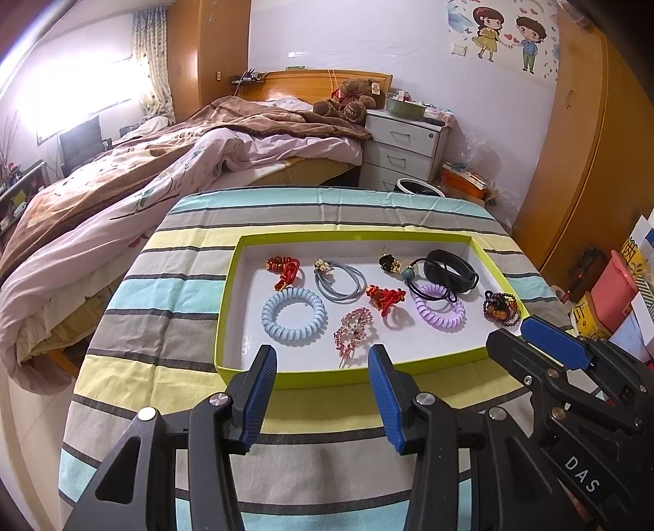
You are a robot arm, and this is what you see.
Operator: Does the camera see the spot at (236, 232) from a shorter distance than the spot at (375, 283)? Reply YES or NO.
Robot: NO
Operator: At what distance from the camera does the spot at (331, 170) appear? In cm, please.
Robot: 112.0cm
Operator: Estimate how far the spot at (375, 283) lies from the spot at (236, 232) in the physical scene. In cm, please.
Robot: 18.7cm
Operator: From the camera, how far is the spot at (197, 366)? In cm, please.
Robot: 17.3cm
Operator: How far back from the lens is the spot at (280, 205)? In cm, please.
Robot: 35.7cm
